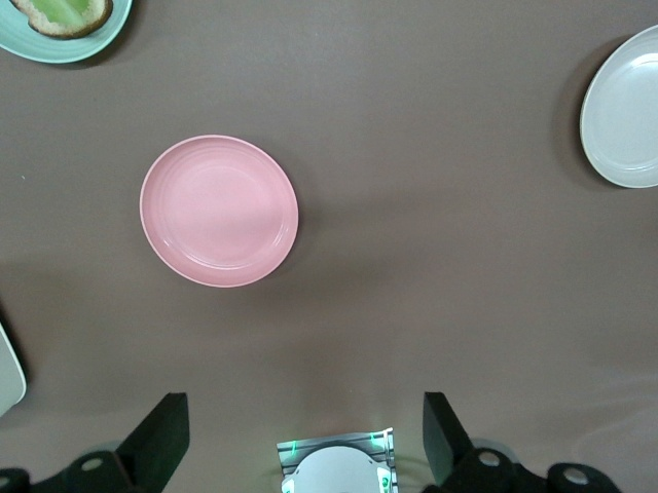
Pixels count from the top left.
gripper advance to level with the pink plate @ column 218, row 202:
36.7 centimeters
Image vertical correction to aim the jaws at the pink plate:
up
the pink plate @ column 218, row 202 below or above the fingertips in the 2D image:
above
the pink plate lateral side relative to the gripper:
left
